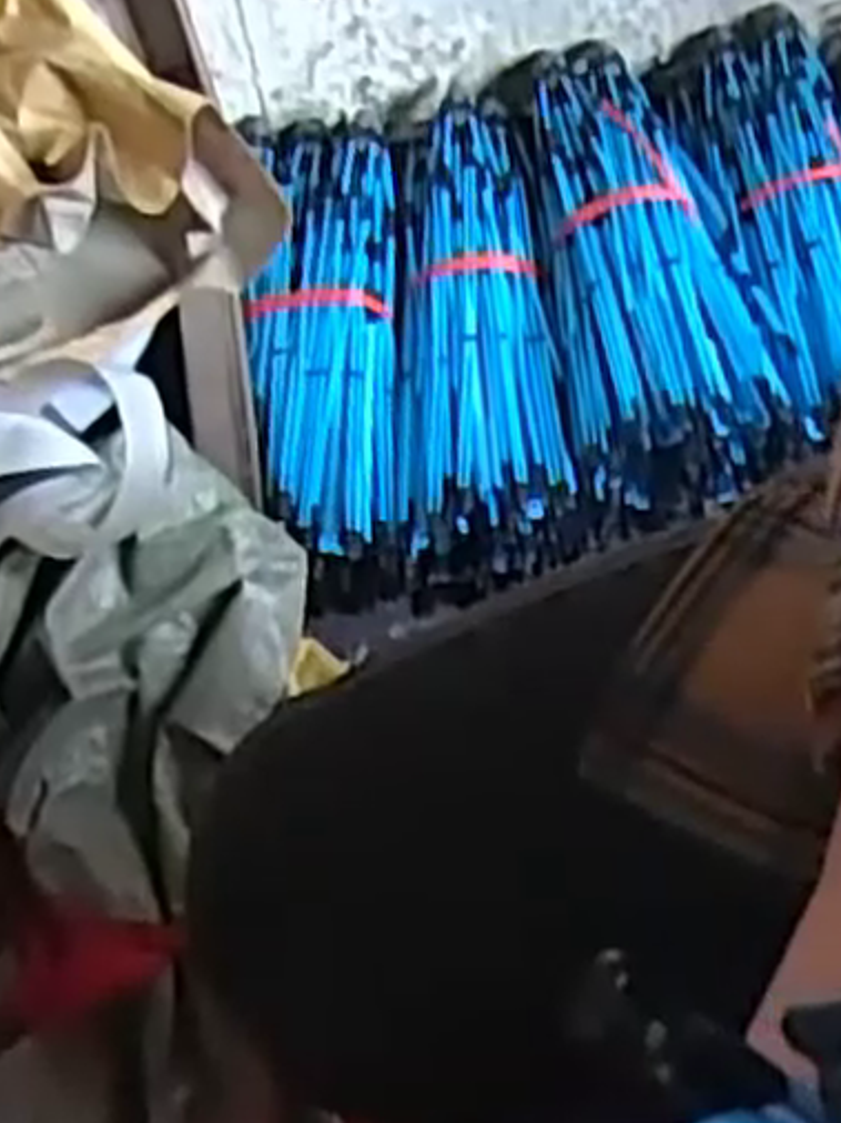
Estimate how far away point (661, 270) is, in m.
1.045
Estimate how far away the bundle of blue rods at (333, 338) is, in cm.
109.9
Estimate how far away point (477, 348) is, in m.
1.047
